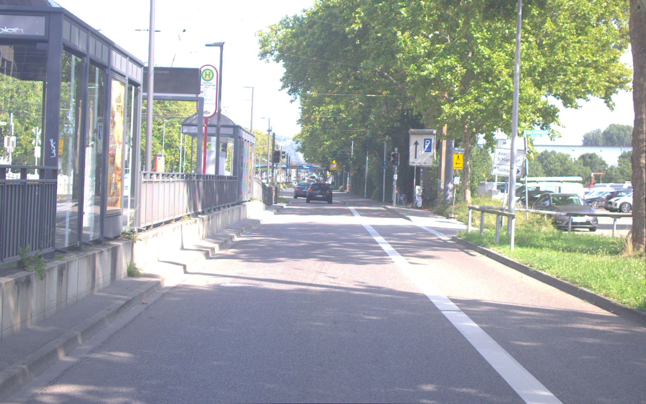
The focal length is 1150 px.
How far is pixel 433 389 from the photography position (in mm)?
8162

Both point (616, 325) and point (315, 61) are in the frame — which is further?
point (315, 61)

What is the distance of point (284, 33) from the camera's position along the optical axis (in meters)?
65.1

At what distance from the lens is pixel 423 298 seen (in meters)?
14.2

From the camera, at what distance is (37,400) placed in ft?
25.3

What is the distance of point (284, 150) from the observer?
69284 millimetres

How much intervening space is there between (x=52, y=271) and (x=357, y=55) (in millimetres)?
50864

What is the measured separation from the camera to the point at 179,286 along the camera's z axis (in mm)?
15218

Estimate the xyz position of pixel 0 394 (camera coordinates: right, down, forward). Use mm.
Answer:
(-2072, 1263, 7458)

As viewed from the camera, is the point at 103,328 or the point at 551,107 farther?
the point at 551,107

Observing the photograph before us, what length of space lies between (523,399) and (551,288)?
315 inches

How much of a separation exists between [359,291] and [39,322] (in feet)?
17.3

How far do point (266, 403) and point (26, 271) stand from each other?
3.52 meters

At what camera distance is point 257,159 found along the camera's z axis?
41.4 m

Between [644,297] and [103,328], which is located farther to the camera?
[644,297]

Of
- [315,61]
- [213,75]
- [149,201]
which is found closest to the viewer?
[149,201]

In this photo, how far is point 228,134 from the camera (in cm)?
3227

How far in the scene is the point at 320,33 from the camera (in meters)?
60.5

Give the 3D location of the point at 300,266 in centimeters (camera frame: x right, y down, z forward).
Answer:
(-32, 112, 1883)

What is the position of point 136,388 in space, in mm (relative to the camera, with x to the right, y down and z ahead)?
(-1302, 1338, 8149)

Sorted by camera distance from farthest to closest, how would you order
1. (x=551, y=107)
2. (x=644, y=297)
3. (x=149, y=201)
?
(x=551, y=107)
(x=149, y=201)
(x=644, y=297)

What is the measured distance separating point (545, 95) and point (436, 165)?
21.1m

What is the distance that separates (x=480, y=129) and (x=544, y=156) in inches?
118
